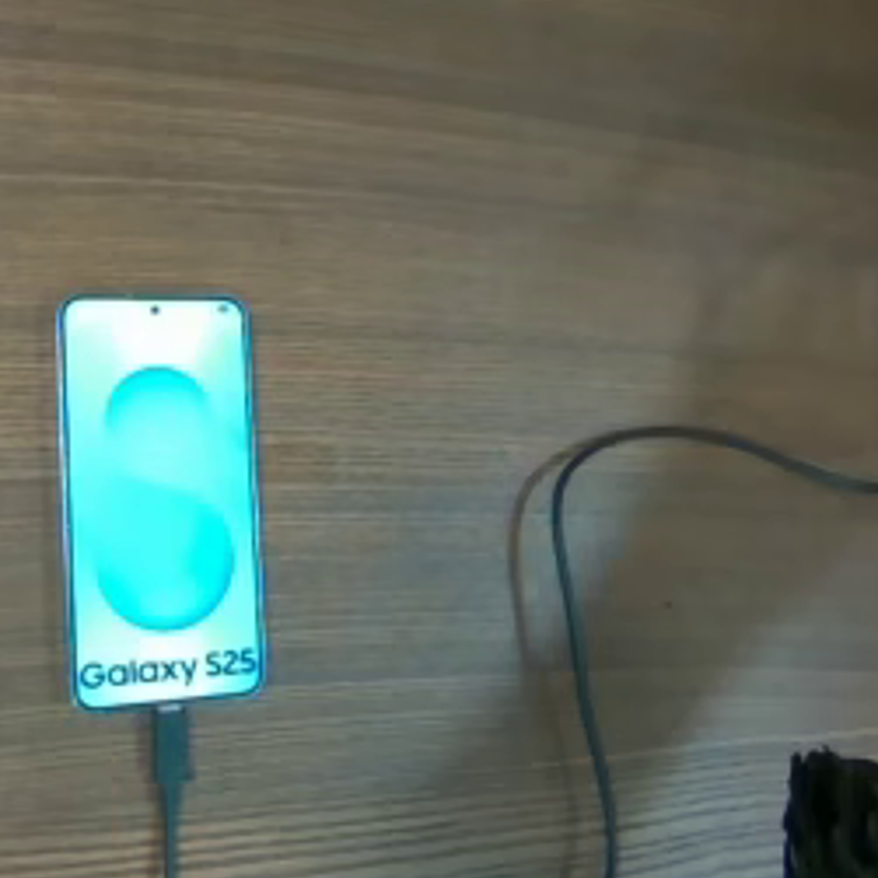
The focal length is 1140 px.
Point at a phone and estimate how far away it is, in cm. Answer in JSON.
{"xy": [159, 411], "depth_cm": 41.2}
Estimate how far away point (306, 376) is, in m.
0.442
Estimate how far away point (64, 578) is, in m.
0.401
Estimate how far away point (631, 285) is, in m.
0.501
